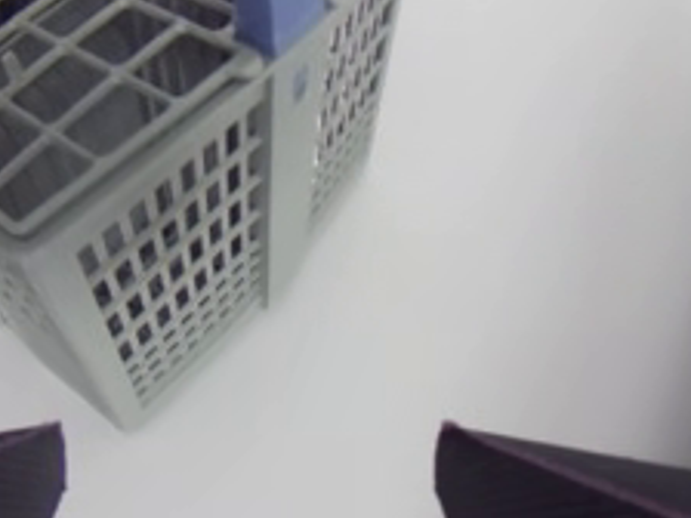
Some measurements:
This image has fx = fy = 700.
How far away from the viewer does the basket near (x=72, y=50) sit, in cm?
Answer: ~13.4 cm.
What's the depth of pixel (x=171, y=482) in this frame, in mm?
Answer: ~207 mm.
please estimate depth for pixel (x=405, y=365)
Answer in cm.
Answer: ~23.7 cm.
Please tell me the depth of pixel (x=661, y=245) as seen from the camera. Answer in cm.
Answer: ~27.4 cm.
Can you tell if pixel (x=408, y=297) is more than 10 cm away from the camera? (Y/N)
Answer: Y.
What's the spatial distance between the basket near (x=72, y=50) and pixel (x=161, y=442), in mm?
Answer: ~130 mm.
